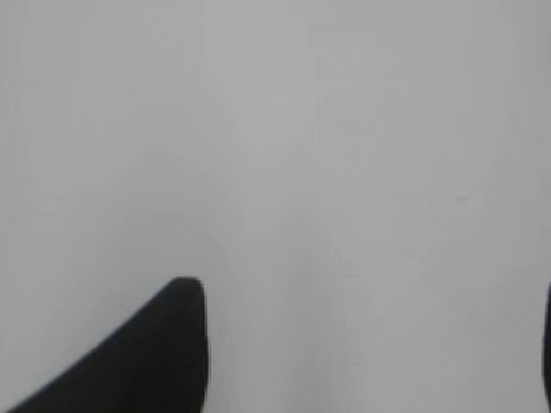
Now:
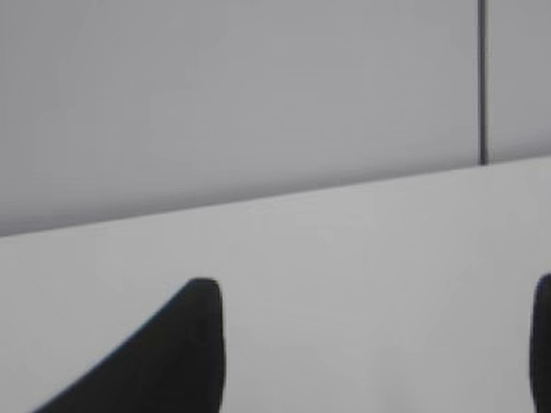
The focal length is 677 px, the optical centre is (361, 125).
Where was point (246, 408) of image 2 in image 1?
[287, 13]
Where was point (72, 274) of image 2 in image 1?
out of view
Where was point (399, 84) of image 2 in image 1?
out of view
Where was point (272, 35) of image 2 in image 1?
out of view
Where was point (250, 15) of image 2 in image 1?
out of view
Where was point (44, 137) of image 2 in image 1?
out of view
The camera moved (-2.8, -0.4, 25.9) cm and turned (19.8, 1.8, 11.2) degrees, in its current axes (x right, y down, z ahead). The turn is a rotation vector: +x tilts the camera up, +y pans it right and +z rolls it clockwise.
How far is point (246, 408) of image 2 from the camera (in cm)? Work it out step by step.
In image 1: (287, 13)
Lens distortion: small
Without the rotation = (287, 13) rotated by (-19.8, -1.8, -11.2) degrees = (267, 267)
Parallax in y = 267 − 408 = -141 px
Pixels from centre = 267 − 125 = 142 px
Depth = (focal length × move down − pixels from centre × move ahead) ÷ parallax = (677 × (-0.4) − 142 × 25.9) ÷ (-141) = (-270.8 − 3677.8) ÷ (-141) = -3948.6 ÷ (-141) = 28.0 cm
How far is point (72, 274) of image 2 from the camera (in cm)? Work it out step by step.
In image 1: out of view, so can't triangulate
Depth by eye ≈ 39.0 cm
